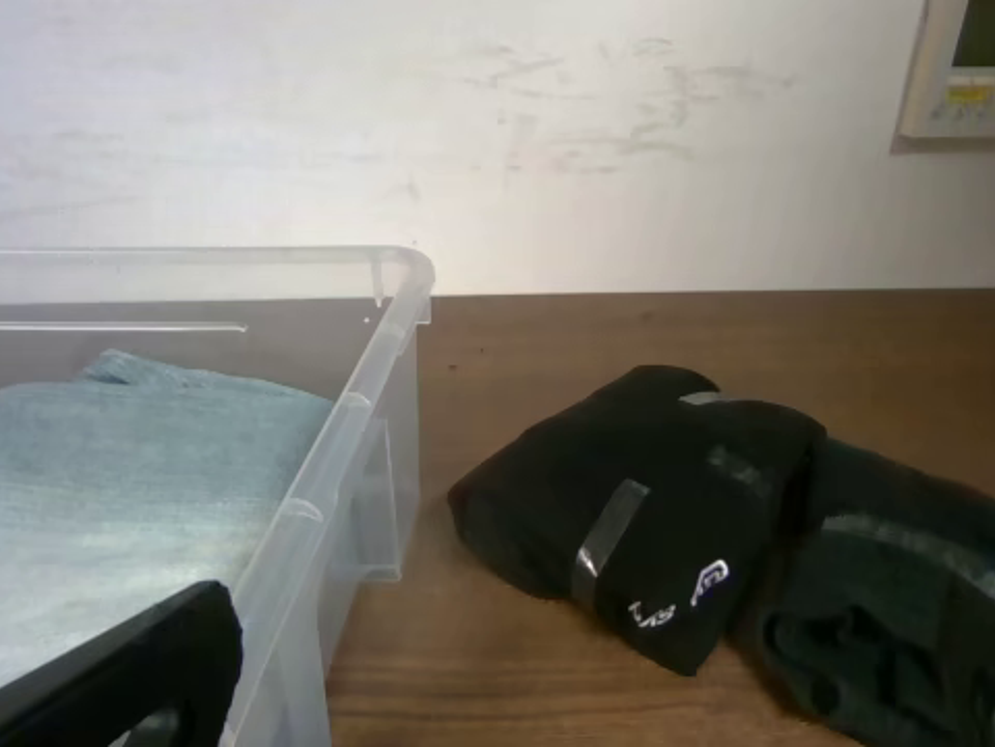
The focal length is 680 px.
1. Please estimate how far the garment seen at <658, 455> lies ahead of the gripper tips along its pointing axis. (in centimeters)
~21.0 cm
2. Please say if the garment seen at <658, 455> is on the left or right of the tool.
right
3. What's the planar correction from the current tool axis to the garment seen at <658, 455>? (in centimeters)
4.7 cm right / 10.2 cm down
